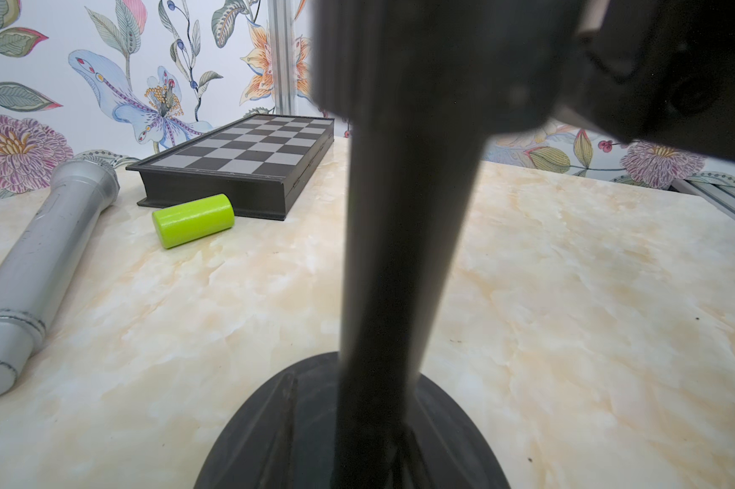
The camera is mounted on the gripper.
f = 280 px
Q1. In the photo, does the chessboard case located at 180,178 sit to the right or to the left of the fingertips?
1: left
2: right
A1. 1: left

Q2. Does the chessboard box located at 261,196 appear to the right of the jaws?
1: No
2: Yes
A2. 1: No

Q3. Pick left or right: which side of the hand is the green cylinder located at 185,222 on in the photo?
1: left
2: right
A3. 1: left

